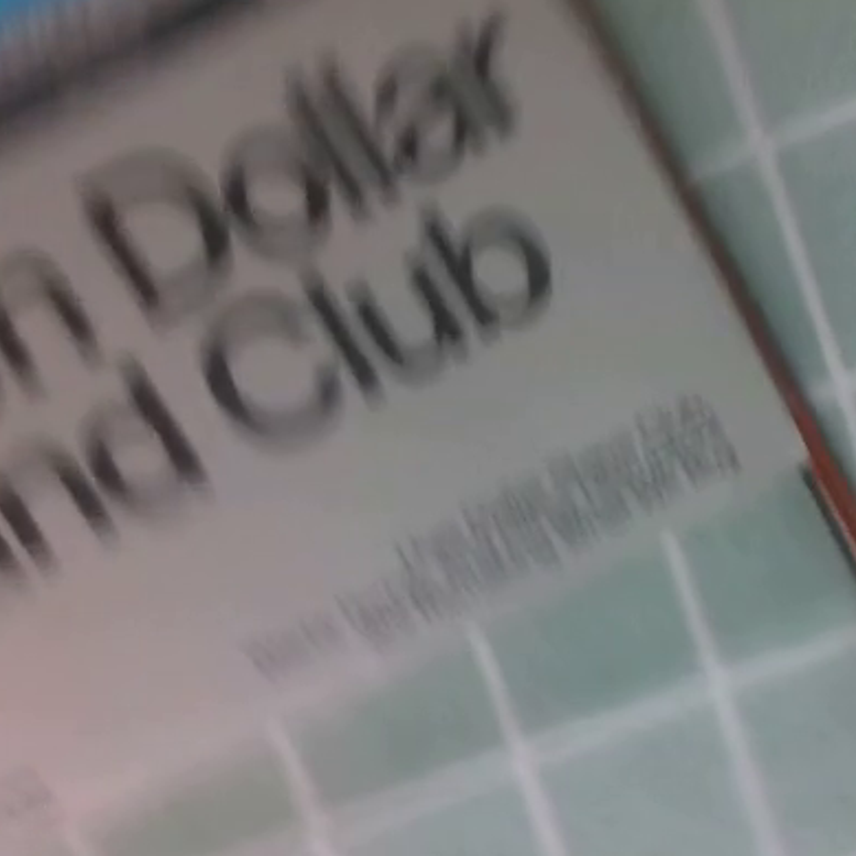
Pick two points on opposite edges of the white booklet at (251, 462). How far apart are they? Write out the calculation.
Physical size ≈ 10.4 cm
Edges: (65, 98), (363, 679)
Size in pixels = √((363 - 65)² + (679 - 98)²) = 653 px
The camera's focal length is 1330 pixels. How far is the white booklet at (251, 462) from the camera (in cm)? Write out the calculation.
Distance = focal length × physical size / size in pixels = 1330 × 10.4 / 653 = 21.2 cm
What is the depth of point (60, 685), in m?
0.22
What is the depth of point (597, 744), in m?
0.26
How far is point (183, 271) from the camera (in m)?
0.21
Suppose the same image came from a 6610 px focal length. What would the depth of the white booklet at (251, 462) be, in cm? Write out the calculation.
Distance = focal length × physical size / size in pixels = 6610 × 10.4 / 653 = 105.3 cm
